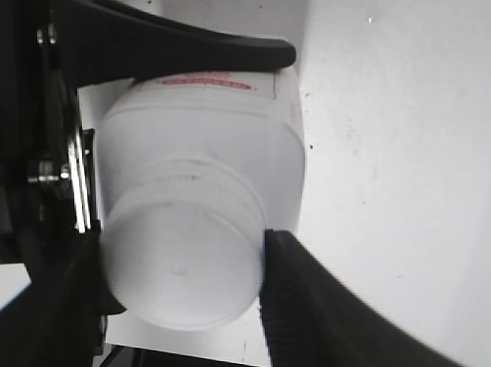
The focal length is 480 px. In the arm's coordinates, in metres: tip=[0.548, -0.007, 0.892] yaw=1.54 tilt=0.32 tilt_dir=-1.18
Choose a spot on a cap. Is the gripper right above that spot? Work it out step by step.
Cap: pixel (180, 264)
Where the gripper would land: (183, 268)
Offset right in the picture ≈ 0.003 m
Offset up in the picture ≈ 0.013 m
Picture right, in the arm's axes = (cos(yaw), sin(yaw)) = (cos(1.54), sin(1.54)) = (0.031, 1.000)
Picture up, in the arm's axes = (-sin(yaw), cos(yaw)) = (-1.000, 0.031)
Move = offset right * picture right + offset up * picture up = 0.003 * (0.031, 1.000) + 0.013 * (-1.000, 0.031) = (-0.013, 0.003) m
Goal = tip + move = (0.548, -0.007) + (-0.013, 0.003) = (0.535, -0.004) m
Length of the move = sqrt((-0.013)^2 + 0.003^2) = 0.013 m
Lined up (within 0.02 m)? 0.013 < 0.02, so yes
